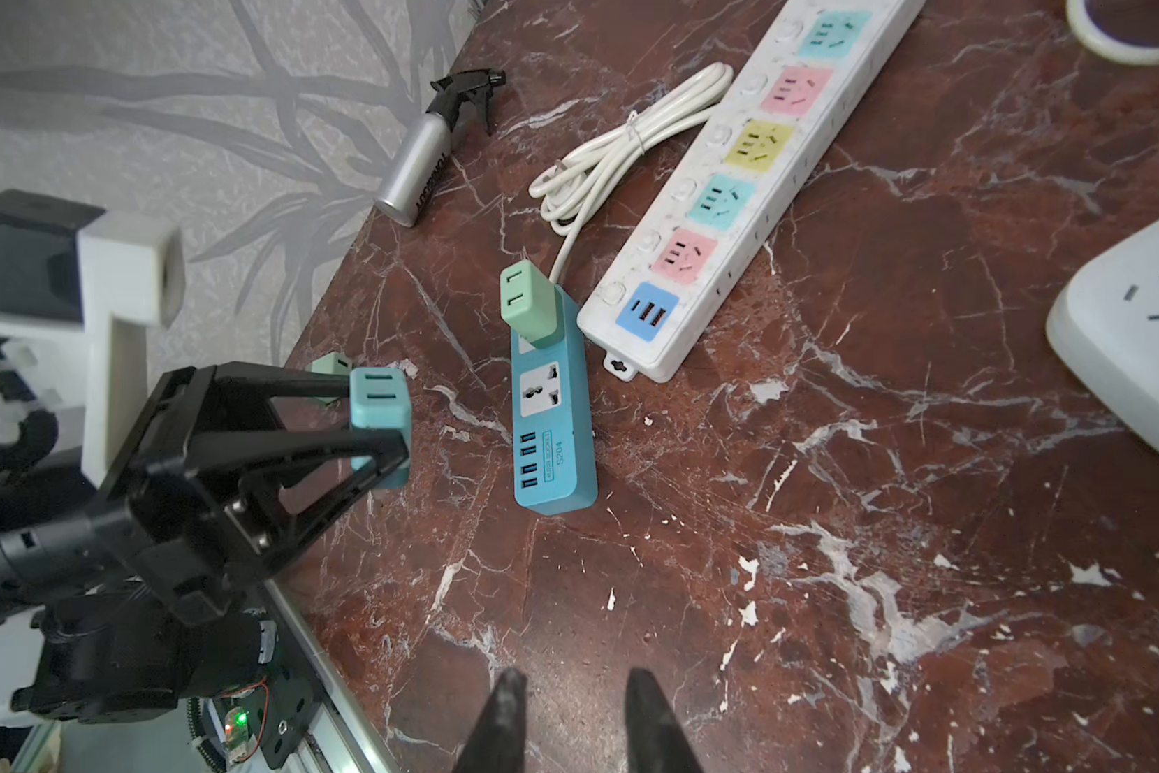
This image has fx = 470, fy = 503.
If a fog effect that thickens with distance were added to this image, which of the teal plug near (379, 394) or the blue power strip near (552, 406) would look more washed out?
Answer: the blue power strip
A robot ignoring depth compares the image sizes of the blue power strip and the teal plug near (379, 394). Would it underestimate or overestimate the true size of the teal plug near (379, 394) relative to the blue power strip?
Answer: overestimate
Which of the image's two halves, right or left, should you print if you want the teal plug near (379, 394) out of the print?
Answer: right
